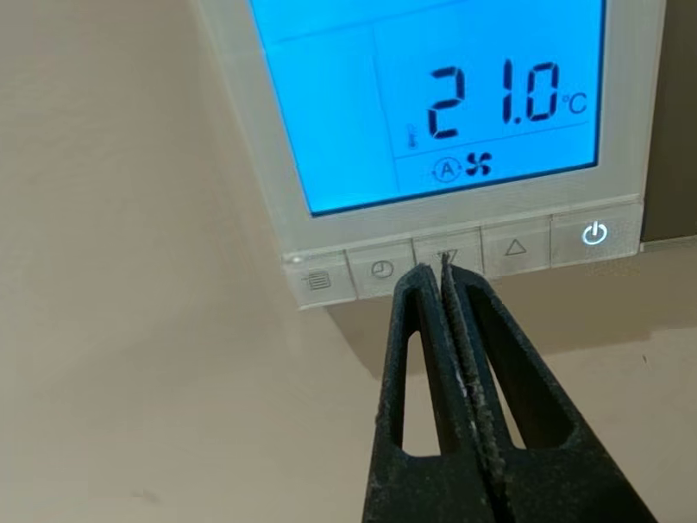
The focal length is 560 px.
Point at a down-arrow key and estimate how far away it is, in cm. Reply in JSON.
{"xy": [455, 249], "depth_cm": 13.2}
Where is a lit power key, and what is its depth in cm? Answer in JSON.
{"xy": [594, 233], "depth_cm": 13.1}
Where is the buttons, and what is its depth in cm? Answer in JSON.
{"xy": [516, 249], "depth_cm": 13.3}
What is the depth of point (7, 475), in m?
0.249
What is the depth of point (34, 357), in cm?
21.0
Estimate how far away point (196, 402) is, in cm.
22.2
